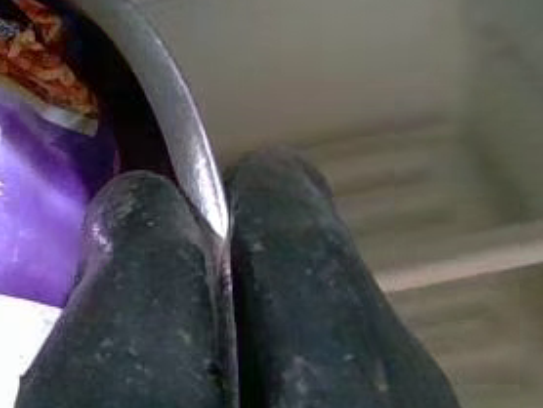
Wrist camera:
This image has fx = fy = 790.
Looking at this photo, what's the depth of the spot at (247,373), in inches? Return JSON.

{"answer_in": 2.7}

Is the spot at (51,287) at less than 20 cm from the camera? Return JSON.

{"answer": true}

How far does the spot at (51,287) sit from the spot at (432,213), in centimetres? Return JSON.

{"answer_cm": 36.7}

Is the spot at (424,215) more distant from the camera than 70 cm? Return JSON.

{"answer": false}

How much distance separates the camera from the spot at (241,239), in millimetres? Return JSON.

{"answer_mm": 82}

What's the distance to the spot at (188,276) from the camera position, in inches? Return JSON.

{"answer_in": 2.8}

